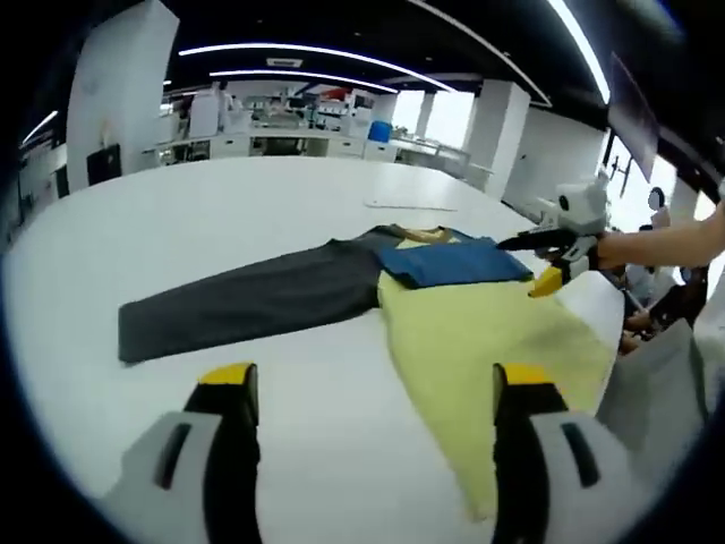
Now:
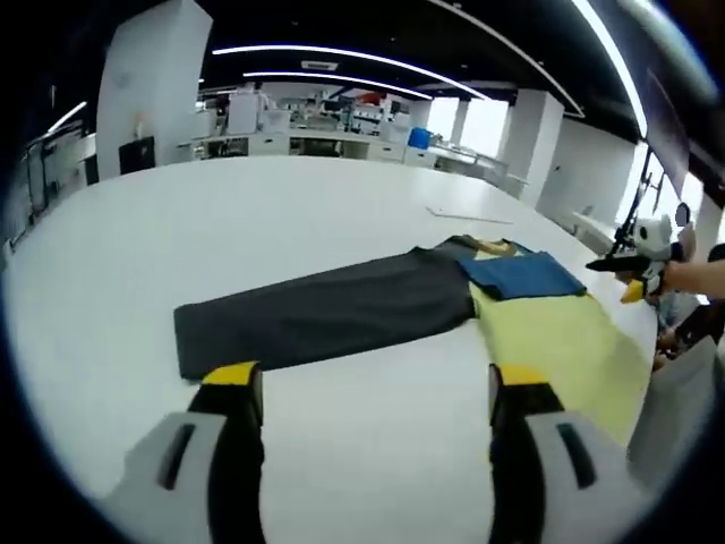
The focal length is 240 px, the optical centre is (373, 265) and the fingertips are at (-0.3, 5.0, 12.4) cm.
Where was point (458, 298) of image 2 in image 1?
[361, 288]
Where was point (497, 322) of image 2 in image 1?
[400, 311]
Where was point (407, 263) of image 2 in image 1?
[323, 255]
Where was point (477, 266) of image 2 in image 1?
[396, 255]
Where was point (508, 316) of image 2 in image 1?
[418, 305]
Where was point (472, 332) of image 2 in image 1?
[375, 321]
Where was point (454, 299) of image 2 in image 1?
[357, 289]
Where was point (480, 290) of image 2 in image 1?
[392, 279]
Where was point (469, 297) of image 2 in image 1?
[374, 286]
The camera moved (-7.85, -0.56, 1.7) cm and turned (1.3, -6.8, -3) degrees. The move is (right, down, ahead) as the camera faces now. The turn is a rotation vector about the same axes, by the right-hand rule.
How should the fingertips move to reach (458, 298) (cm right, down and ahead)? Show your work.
In image 1: (361, 288)
Lens distortion: small
Corrected for the turn = (361, 288) rotated by (-1.3, 6.8, 3) degrees = (388, 294)
Disparity in x = 388 - 458 = -70 px
Pixels from centre = 388 - 373 = 15 px
Depth = (focal length * move right - pixels from centre * move ahead) / disparity = (240 * (-7.85) - 15 * 1.7) / (-70) = (-1884 - 25.5) / (-70) = -1909.5 / (-70) = 27.3 cm
Right of the camera ~ 10.1 cm
Down from the camera ~ 4.0 cm
Offset = (right, down, depth) - fingertips = (10.1, 4.0, 27.3) - (-0.3, 5.0, 12.4) = (10.4, -1.0, 14.9) cm
Would closing now pinch that exact spot? no
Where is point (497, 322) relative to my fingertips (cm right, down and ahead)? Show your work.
In image 1: (400, 311)
Lens distortion: too large to triangulate
Depth by eye ~ 24.0 cm
Right of the camera ~ 14.1 cm
Down from the camera ~ 6.5 cm
Offset = (right, down, depth) - fingertips = (14.1, 6.5, 24.0) - (-0.3, 5.0, 12.4) = (14.4, 1.5, 11.6) cm
Would closing now pinch that exact spot? no
